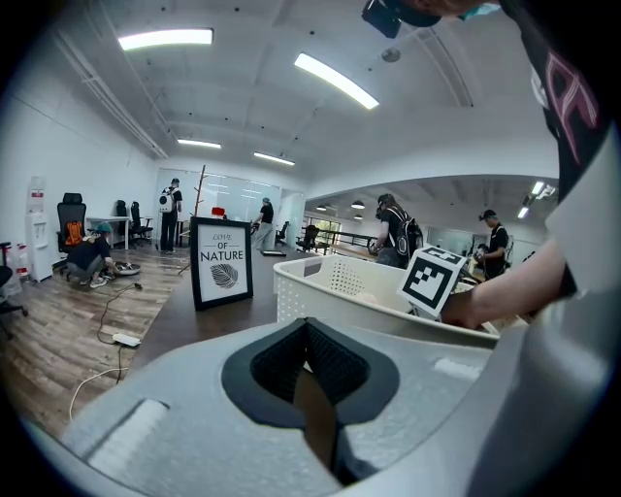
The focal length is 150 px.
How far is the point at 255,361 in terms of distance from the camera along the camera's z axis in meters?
0.057

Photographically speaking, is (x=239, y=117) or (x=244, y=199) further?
(x=244, y=199)

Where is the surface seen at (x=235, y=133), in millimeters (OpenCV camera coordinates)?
(-2162, -3404, 3532)

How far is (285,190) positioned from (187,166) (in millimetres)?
3409

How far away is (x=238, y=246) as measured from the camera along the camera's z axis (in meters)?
0.358

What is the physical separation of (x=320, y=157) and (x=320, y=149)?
46.2cm

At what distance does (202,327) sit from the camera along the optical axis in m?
0.223

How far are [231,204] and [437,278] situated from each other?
5104 millimetres

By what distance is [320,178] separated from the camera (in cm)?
470.6

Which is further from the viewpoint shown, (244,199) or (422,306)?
(244,199)

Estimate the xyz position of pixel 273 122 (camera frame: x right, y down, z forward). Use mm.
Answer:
(-891, -3246, 3145)

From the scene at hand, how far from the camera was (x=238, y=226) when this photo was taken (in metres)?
0.360

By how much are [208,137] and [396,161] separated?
5.362m

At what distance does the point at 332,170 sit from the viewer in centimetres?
420.4

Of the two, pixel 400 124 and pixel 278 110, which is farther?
pixel 278 110

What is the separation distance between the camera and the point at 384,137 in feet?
8.510

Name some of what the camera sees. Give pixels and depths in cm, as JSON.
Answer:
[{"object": "basket", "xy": [320, 292], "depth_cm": 15.7}]

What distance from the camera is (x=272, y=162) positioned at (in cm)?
465.0
